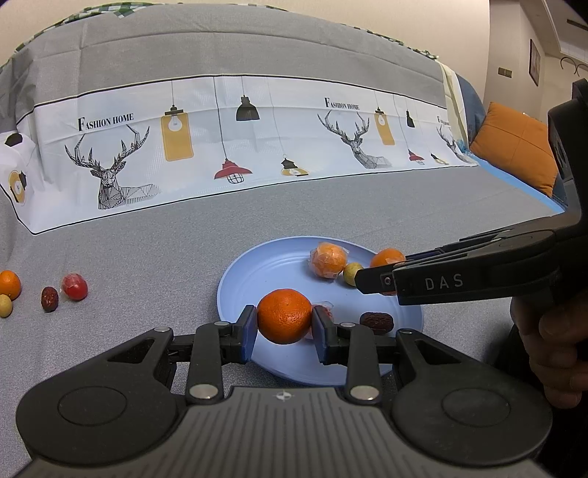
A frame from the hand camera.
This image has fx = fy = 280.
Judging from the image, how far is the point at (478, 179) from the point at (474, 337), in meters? Just about 0.827 m.
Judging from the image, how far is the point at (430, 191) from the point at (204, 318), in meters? Just about 0.603 m.
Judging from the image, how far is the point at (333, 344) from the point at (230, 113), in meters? Just about 0.589 m.
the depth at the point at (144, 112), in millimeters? Roughly 479 mm.
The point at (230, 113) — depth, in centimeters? 56.1 cm from the camera.
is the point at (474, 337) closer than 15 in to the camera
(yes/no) Yes
